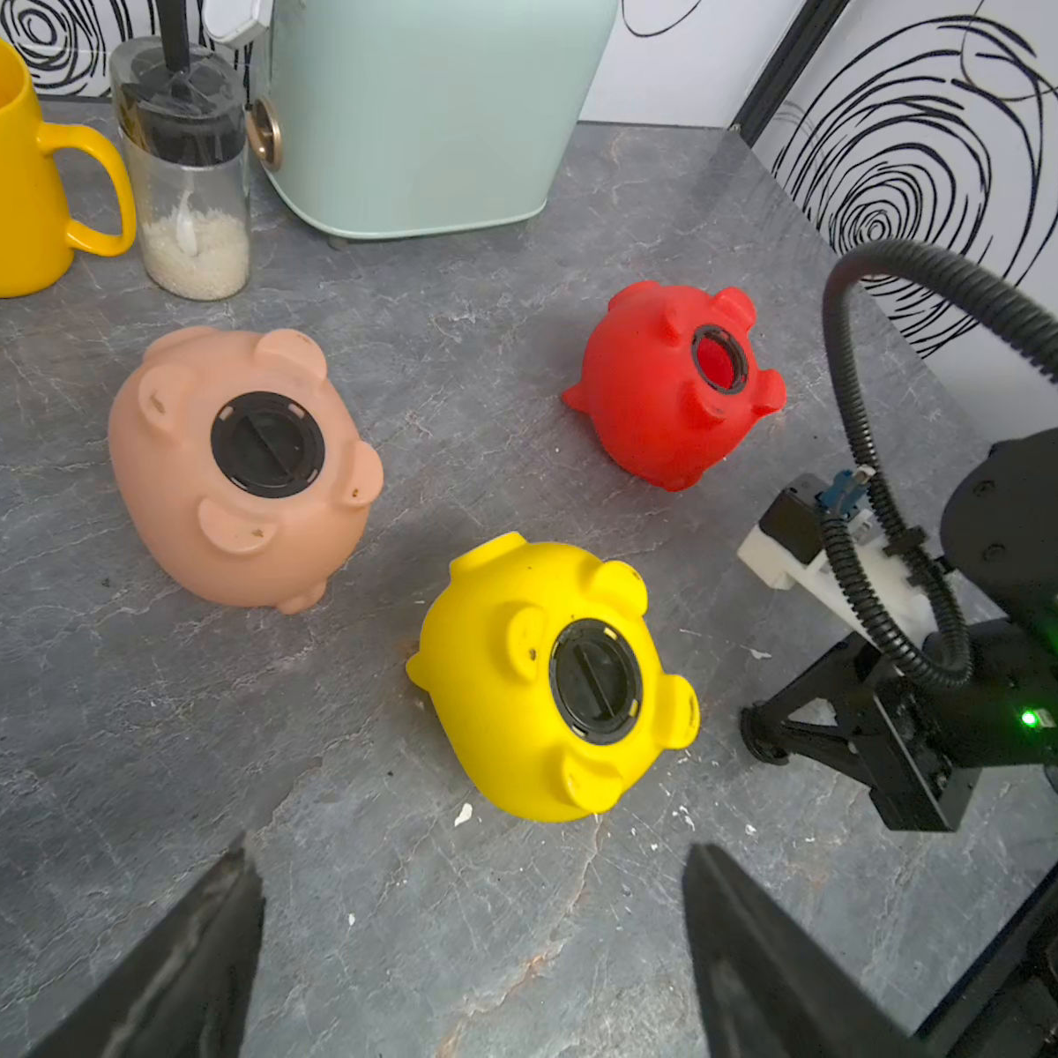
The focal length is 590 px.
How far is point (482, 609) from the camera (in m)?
0.237
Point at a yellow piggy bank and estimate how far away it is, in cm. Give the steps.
Position in the image: (480, 724)
Opposite edges: (447, 735), (644, 618)
Apparent size = √((644 - 447)² + (735 - 618)²) = 229 px
Physical size ≈ 9.5 cm
Distance = focal length × physical size / apparent size = 590 × 9.5 / 229 = 24.5 cm
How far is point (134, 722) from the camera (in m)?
0.265
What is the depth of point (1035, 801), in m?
0.398
